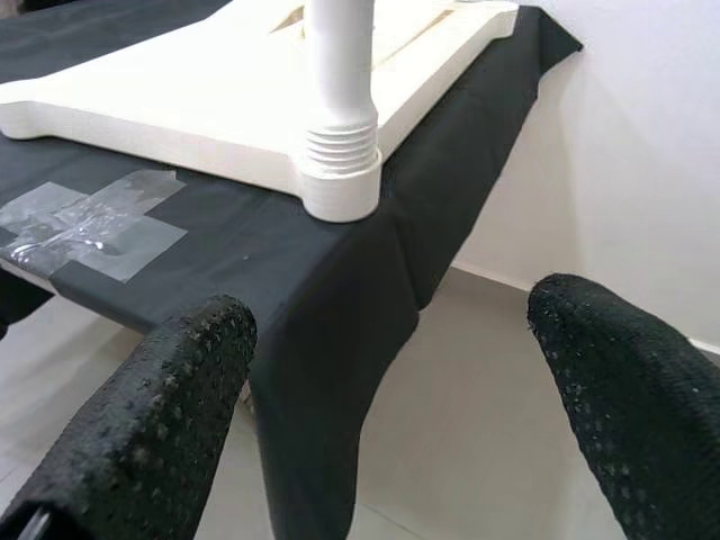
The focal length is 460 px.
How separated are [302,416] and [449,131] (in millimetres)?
289

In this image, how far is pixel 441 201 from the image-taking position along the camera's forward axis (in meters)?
0.402

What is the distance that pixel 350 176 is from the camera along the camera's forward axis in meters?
0.283

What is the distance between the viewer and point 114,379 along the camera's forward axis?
2.64 inches

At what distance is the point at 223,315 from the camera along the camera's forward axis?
3.45 inches

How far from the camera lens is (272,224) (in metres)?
0.311

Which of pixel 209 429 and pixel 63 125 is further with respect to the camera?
pixel 63 125

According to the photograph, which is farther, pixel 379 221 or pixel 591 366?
pixel 379 221

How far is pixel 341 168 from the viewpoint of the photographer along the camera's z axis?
0.926 ft

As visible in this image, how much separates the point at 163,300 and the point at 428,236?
0.209m

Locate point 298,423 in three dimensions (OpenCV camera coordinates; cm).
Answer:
(-3.7, 8.7, 26.0)

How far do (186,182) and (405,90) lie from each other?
0.195 metres

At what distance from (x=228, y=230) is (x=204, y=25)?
39.6 centimetres

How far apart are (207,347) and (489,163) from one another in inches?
19.25

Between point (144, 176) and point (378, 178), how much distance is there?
0.647 ft

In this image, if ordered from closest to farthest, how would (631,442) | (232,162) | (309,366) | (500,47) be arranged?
(631,442)
(309,366)
(232,162)
(500,47)

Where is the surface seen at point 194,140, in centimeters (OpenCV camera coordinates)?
(-12.8, -9.7, 34.3)

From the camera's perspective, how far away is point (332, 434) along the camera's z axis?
0.287m

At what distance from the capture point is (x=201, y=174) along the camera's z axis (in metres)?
0.363

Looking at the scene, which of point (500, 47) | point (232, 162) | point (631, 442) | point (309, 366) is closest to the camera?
point (631, 442)

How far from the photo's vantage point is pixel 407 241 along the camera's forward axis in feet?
1.153

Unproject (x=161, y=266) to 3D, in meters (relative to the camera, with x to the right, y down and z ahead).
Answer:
(-0.127, -0.002, 0.287)
